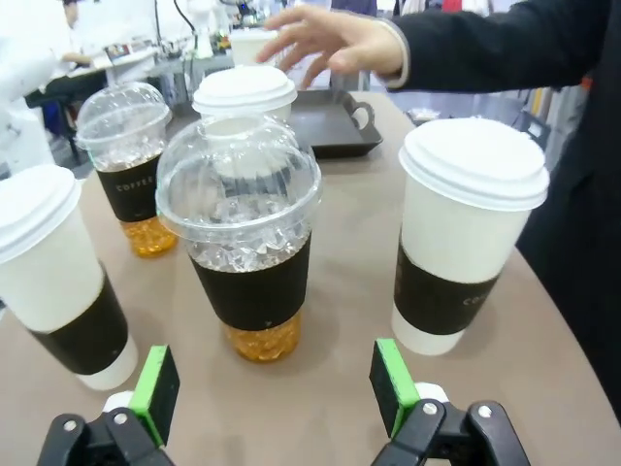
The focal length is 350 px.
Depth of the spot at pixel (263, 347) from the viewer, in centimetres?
25
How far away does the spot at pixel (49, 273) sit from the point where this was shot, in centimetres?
16
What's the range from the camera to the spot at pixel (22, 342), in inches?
10
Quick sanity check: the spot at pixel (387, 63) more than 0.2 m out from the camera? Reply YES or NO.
YES.
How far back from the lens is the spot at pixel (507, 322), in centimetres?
28
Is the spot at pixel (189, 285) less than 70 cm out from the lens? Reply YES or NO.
YES.
